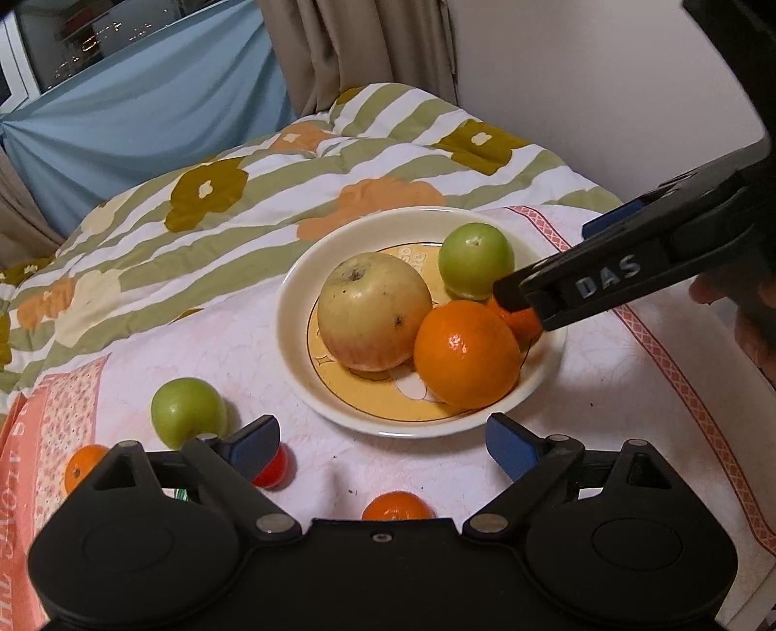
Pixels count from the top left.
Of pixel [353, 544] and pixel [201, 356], pixel [201, 356] is lower.
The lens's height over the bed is 21cm.
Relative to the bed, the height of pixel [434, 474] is 0cm.
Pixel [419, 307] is 5cm above the bed.
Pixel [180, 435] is 4cm above the bed.
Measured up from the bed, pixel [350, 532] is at 14cm.
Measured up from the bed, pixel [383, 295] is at 6cm.
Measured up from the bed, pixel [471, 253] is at 5cm.
